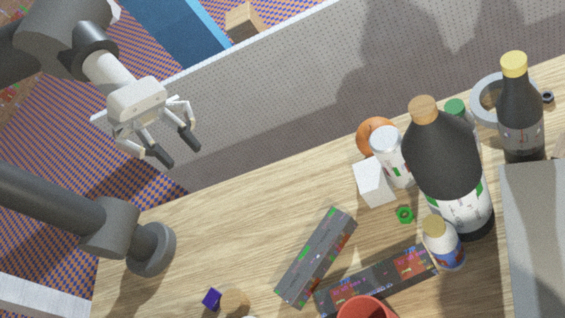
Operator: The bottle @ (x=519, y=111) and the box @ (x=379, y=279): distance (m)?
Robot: 0.321
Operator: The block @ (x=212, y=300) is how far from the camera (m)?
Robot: 0.848
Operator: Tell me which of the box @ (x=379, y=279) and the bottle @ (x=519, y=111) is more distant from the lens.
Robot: box
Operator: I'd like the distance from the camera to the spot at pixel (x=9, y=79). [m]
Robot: 0.607
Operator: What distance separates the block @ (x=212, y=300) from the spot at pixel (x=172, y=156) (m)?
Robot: 0.651
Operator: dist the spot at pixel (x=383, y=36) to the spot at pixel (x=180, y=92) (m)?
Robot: 0.542
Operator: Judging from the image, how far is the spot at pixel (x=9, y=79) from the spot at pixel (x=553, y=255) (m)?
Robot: 0.752
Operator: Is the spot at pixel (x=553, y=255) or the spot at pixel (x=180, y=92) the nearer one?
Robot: spot at pixel (x=553, y=255)
